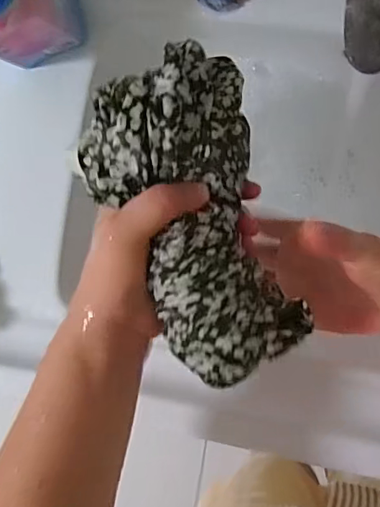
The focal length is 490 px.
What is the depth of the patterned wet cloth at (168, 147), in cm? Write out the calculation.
Endpoints: (146, 70), (236, 384)
Real size ≈ 19.6 cm
Size in pixels = √((236 - 146)² + (384 - 70)²) = 327 px
Distance from the camera = focal length × real size / size in pixels = 490 × 19.6 / 327 = 29.4 cm
